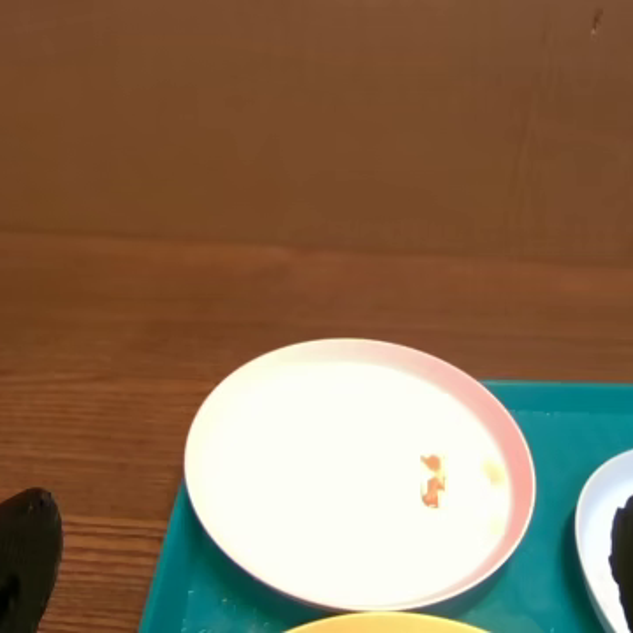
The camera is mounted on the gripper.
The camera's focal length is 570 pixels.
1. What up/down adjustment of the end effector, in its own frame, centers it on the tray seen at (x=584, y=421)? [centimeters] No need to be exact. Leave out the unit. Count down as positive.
16
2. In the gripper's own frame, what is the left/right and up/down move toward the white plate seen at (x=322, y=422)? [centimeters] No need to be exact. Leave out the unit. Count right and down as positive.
-1, 14
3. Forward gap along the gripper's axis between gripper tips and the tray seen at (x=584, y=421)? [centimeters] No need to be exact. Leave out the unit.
25
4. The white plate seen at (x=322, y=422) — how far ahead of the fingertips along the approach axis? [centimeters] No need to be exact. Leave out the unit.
22
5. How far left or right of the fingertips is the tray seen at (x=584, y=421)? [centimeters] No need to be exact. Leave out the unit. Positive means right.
17
